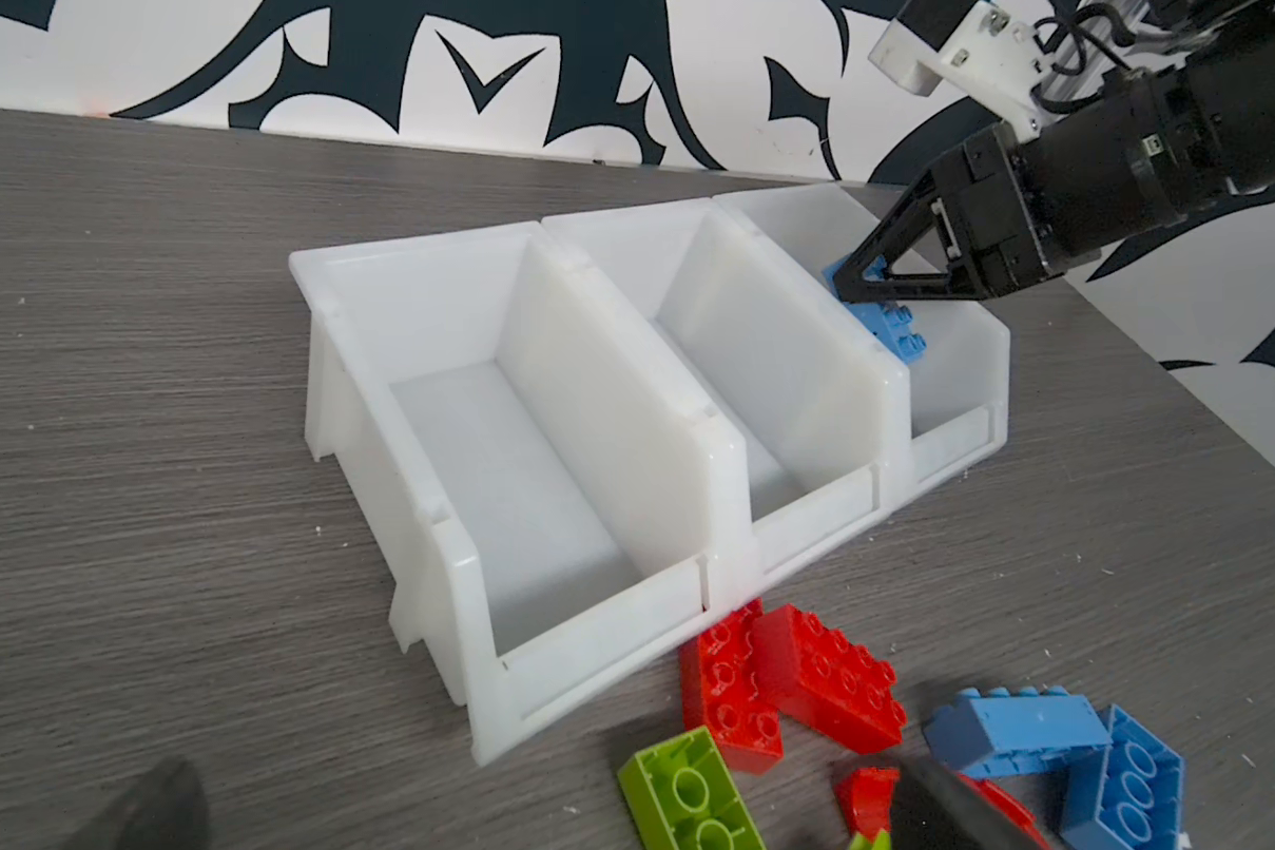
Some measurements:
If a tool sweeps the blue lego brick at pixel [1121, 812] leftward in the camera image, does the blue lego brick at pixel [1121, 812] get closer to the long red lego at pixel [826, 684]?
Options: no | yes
yes
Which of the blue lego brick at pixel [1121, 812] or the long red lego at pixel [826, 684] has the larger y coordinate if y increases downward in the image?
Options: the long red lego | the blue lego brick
the blue lego brick
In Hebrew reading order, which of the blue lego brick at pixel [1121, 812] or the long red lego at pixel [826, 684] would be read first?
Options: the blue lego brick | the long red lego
the blue lego brick
